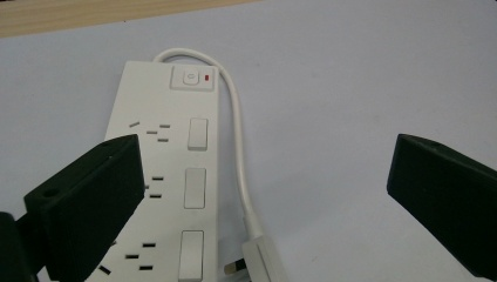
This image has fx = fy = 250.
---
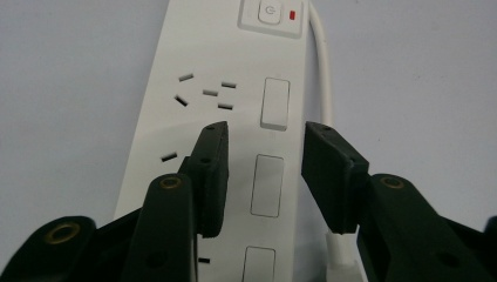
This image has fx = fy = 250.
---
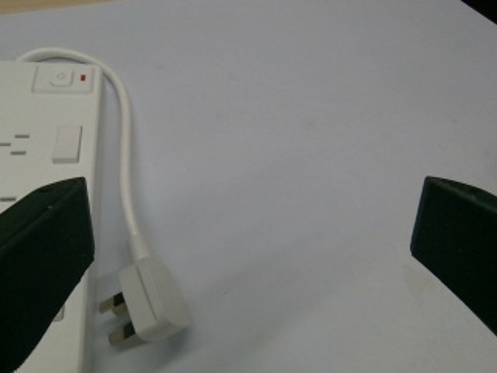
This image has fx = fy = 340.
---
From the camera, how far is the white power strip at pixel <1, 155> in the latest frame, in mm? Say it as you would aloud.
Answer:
One hundred eighty-two millimetres.
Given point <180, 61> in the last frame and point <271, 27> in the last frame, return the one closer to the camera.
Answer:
Point <180, 61> in the last frame.
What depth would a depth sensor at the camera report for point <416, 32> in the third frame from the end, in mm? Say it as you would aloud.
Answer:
Three hundred sixty-three millimetres.
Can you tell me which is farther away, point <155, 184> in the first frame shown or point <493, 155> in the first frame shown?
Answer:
Point <493, 155> in the first frame shown.
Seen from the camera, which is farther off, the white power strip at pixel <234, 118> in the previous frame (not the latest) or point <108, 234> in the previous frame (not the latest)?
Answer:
The white power strip at pixel <234, 118> in the previous frame (not the latest).
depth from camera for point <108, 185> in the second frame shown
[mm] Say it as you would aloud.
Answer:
One hundred forty-one millimetres.
